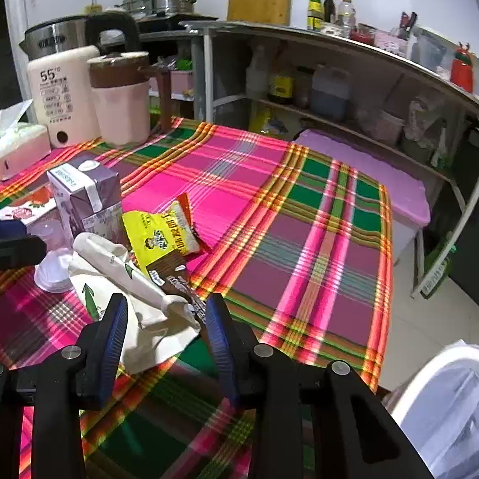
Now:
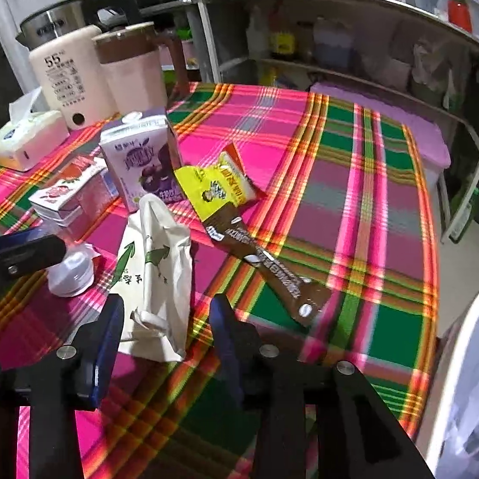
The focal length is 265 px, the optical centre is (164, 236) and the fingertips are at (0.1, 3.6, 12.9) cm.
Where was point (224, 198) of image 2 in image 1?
[165, 248]
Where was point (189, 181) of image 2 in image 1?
[134, 226]
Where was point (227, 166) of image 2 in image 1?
[174, 217]
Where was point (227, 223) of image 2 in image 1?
[171, 269]
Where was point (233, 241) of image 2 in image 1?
[172, 288]
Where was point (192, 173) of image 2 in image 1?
[139, 218]
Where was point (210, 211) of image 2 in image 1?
[151, 257]
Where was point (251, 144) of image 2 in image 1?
[217, 190]
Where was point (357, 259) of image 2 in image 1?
[298, 319]
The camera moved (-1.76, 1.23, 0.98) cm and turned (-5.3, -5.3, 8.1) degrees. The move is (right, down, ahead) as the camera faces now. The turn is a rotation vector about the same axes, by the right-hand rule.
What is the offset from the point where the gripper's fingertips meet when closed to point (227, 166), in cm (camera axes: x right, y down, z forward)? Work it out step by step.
In image 1: (174, 217)
Lens distortion: too large to triangulate
Estimated depth: about 17.7 cm
Right of the camera: about 4.5 cm
Down from the camera: about -4.9 cm
From the fingertips = (right, down, depth) - fingertips = (4.5, -4.9, 17.7) - (0.1, 3.6, 12.9) = (4.4, -8.5, 4.8) cm
Between the fingers? no
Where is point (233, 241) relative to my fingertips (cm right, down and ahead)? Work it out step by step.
In image 1: (172, 288)
Lens distortion: small
Without the rotation = (172, 288) rotated by (5.3, 5.3, -8.1) degrees = (202, 260)
Parallax in x = 202 - 233 = -31 px
Pixels from centre = 202 - 164 = 38 px
Depth = (focal length * move right - pixels from centre * move ahead) / parallax = (265 * (-1.76) - 38 * 0.98) / (-31) = (-466.4 - 37.24) / (-31) = -503.64 / (-31) = 16.2 cm
Right of the camera: about 4.4 cm
Down from the camera: about 0.3 cm
From the fingertips = (right, down, depth) - fingertips = (4.4, 0.3, 16.2) - (0.1, 3.6, 12.9) = (4.3, -3.3, 3.3) cm
Between the fingers? no
